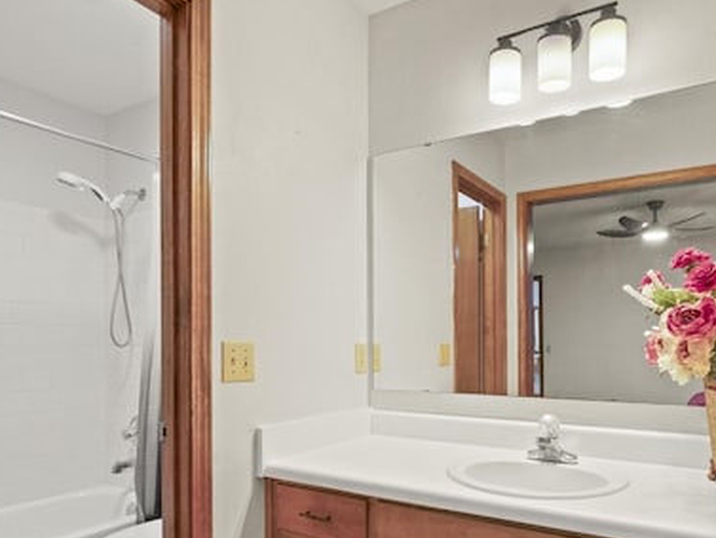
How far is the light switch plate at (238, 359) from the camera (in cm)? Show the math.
Opposite edges: (238, 341), (238, 383)
Physical size ≈ 12.6 cm
Apparent size = 383 - 341 = 42 px
Focal length ≈ 500 px
Distance = focal length · physical size / apparent size = 500 · 12.6 / 42 = 150.0 cm
